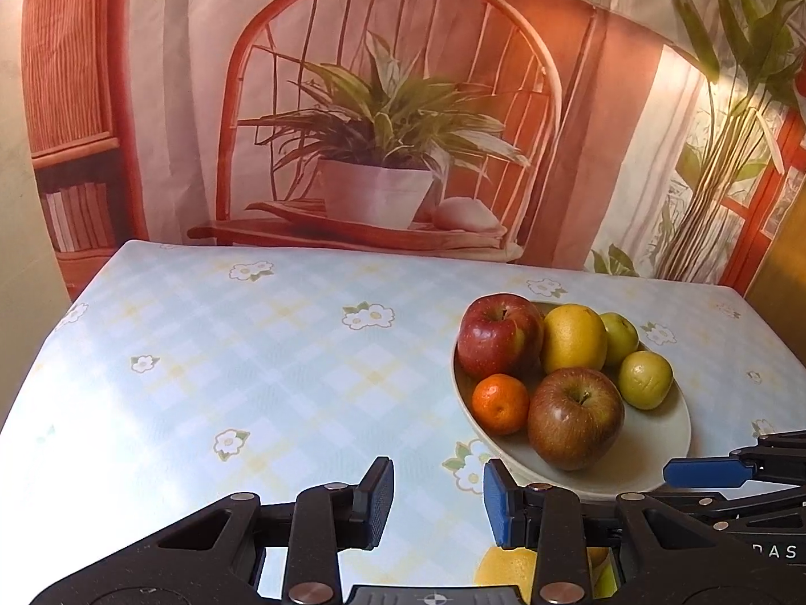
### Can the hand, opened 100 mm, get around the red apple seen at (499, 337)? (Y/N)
Y

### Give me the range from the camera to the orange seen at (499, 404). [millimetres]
268 mm

